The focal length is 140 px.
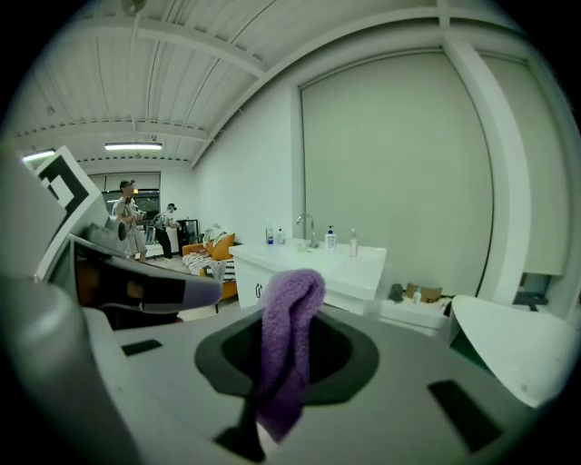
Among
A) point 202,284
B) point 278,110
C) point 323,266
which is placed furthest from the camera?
point 278,110

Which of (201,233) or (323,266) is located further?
(201,233)

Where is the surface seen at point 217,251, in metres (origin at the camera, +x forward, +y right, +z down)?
(1.870, -1.094, 0.245)

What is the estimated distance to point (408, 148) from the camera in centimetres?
69.9

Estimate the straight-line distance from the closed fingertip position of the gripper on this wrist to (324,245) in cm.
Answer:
92.6

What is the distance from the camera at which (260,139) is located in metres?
1.39

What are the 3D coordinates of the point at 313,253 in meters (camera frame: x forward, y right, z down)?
(0.925, 0.151, 0.133)

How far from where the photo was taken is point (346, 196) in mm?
1058

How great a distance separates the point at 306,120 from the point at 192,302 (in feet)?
5.43

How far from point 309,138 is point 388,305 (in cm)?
157.6

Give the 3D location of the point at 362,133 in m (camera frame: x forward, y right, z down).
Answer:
(0.878, 0.567, -0.804)

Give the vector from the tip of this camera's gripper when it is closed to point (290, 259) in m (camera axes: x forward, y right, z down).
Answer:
(0.660, -0.002, 0.087)

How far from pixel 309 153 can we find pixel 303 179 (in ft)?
0.88

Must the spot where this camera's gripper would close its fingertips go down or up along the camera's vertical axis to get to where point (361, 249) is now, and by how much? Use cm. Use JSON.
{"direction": "down", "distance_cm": 4.3}

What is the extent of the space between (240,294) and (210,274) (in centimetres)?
38.9

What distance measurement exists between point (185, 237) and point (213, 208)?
5.523ft

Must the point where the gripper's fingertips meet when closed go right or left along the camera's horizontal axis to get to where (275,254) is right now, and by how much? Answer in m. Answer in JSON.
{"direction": "left", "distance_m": 0.095}

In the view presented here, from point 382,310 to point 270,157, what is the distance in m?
1.67

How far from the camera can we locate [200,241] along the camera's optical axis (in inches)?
123.58

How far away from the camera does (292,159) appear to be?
116.7 centimetres

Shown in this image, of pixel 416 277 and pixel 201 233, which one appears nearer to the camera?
pixel 416 277

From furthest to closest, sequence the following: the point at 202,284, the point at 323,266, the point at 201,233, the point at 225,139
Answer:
1. the point at 201,233
2. the point at 225,139
3. the point at 323,266
4. the point at 202,284

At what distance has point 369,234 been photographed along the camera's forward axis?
38.60 inches

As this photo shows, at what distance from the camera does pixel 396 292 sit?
763 mm

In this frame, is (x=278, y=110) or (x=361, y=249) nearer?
(x=361, y=249)

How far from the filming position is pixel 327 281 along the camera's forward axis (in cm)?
49.4

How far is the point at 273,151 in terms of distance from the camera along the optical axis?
4.177 feet
